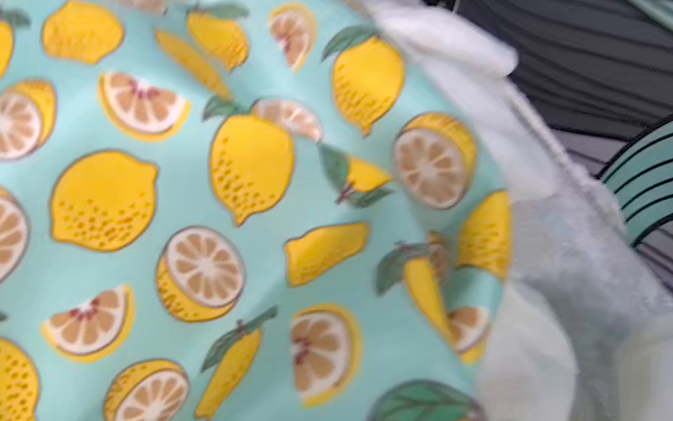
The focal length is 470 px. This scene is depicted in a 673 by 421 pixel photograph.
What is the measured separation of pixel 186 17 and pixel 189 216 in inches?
2.65

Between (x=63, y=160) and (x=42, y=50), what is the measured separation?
28mm

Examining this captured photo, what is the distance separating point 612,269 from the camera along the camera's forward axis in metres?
0.256

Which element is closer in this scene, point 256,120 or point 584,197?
point 256,120

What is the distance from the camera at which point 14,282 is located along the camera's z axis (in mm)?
80

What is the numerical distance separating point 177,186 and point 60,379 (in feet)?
0.147

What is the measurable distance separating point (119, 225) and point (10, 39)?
5.3 cm

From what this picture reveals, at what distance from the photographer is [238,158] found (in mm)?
104

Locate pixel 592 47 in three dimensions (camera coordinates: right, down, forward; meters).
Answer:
(0.163, -0.100, 0.387)

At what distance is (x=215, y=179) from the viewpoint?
102 mm

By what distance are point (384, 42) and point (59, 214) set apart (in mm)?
101

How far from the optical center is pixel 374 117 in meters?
0.138

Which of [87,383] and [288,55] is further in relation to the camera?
[288,55]

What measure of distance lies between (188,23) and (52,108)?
2.14 inches

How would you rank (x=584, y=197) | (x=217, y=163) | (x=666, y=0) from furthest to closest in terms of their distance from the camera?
(x=666, y=0) → (x=584, y=197) → (x=217, y=163)

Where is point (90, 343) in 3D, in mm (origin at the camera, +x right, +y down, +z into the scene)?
(-49, 25, 83)

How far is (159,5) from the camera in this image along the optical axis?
0.426 ft

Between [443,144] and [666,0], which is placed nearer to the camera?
[443,144]

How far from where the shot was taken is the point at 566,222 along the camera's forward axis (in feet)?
0.884

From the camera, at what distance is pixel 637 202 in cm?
35.4

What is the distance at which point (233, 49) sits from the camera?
0.452 ft

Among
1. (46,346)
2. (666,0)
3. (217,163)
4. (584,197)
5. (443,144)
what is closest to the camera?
(46,346)

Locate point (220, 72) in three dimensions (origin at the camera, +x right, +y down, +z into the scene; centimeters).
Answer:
(-3.2, -3.5, 12.8)
